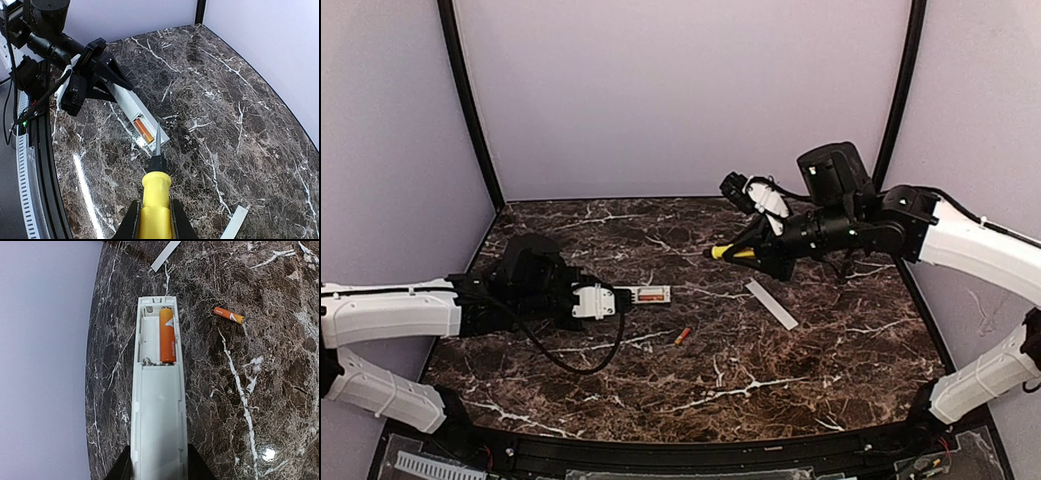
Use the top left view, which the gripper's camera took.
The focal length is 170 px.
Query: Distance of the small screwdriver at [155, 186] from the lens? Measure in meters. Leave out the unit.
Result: 0.092
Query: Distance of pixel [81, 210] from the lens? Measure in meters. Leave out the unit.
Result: 0.312
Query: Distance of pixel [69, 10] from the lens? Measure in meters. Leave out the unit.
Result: 0.481
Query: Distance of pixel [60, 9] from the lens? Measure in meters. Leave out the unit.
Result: 0.163
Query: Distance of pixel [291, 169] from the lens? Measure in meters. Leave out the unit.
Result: 0.346
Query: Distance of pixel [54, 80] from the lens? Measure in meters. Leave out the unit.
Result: 0.521
